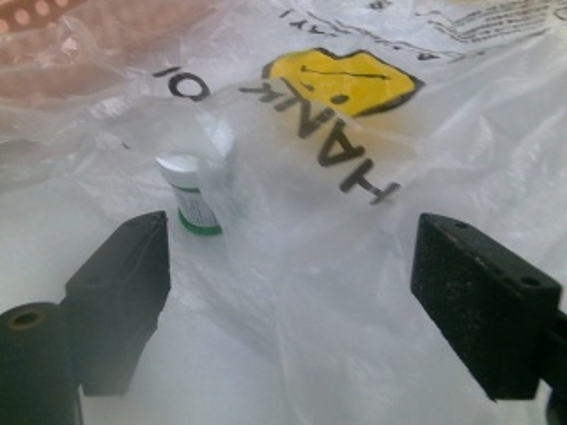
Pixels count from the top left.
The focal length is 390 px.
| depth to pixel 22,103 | 27.0 centimetres |
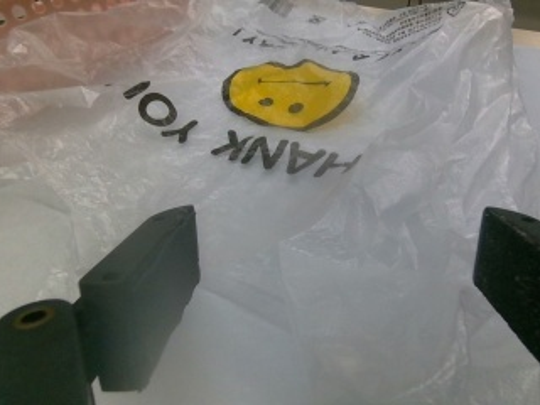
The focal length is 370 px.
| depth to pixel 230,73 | 33.0 centimetres |
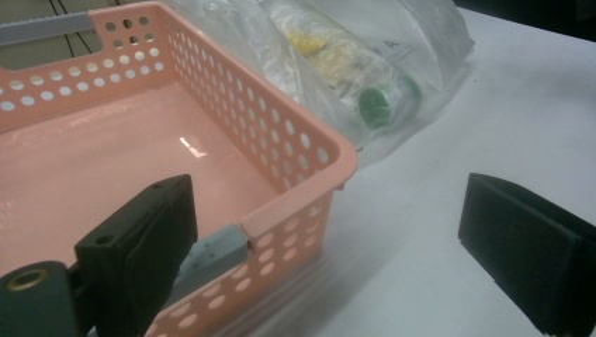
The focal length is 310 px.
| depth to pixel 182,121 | 29.3 centimetres |
